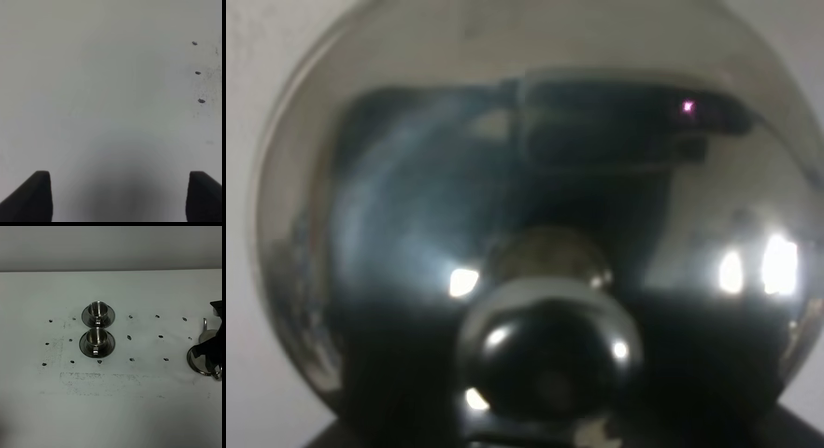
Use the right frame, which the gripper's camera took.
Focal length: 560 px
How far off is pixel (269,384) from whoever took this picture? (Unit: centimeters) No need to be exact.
roughly 19 cm
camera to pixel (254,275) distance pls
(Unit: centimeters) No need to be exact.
roughly 17 cm
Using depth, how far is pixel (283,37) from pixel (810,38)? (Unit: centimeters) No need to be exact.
roughly 13 cm
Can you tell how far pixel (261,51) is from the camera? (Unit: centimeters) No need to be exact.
roughly 15 cm
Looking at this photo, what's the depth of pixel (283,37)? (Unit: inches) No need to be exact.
roughly 6 in
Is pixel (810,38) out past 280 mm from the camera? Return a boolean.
false
